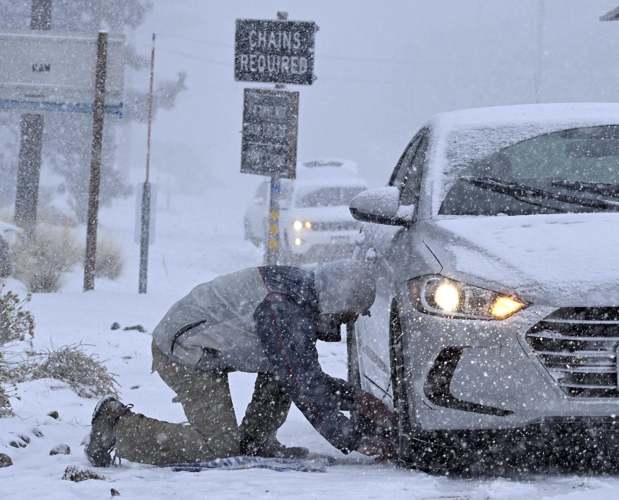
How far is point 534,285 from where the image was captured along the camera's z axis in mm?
5023

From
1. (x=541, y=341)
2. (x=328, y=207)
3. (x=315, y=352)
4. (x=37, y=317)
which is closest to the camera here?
(x=541, y=341)

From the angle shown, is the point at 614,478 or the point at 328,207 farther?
the point at 328,207

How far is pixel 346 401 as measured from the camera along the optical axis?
272 inches

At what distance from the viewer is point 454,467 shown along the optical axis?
18.0ft

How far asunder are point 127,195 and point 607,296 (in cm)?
5640

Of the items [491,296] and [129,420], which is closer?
[491,296]

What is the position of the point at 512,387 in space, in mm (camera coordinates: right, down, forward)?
(675, 457, 4949)

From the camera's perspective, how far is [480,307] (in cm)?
518

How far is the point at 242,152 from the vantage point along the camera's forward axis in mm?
18391

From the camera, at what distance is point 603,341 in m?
4.89

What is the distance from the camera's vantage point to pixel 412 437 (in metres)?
5.46

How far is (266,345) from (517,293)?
152 centimetres

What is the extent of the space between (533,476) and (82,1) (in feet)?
168

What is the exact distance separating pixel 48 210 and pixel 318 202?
14.9 m

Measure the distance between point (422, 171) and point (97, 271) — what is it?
2091 centimetres

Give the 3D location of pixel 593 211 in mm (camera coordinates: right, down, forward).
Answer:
(1185, -162, 6223)

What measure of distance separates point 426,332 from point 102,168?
51.2 meters

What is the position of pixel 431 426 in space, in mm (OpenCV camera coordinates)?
(429, 618, 5230)

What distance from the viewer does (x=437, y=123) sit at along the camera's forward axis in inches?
303

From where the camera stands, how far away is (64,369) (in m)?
10.4

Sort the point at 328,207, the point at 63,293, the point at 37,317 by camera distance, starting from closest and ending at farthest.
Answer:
the point at 37,317 → the point at 63,293 → the point at 328,207
